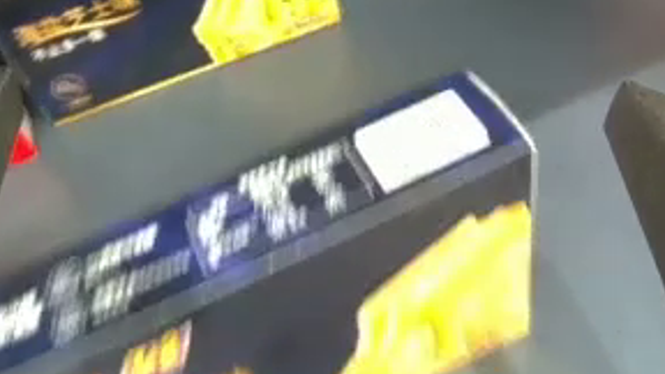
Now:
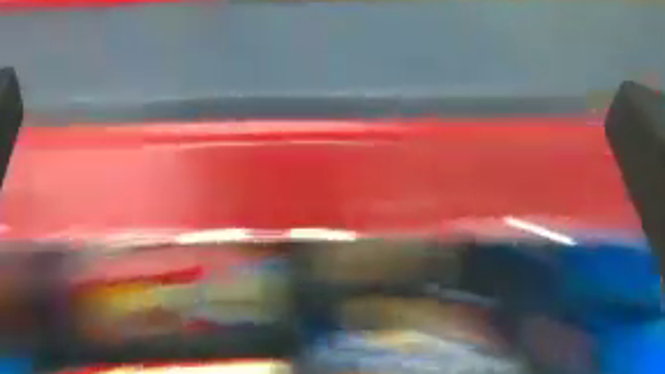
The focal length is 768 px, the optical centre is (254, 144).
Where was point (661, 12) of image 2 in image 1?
out of view
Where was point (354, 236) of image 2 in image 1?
out of view
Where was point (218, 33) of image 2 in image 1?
out of view
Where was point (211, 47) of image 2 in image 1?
out of view
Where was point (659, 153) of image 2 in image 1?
on the gripper
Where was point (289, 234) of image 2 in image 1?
out of view
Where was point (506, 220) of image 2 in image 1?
out of view
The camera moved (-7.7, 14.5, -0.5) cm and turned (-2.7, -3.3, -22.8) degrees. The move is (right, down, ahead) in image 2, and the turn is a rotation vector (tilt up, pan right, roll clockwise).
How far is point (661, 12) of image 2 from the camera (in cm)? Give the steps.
In image 1: out of view, so can't triangulate
Depth by eye ≈ 26.9 cm
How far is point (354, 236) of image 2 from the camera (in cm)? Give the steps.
In image 1: out of view, so can't triangulate
Depth by eye ≈ 26.5 cm
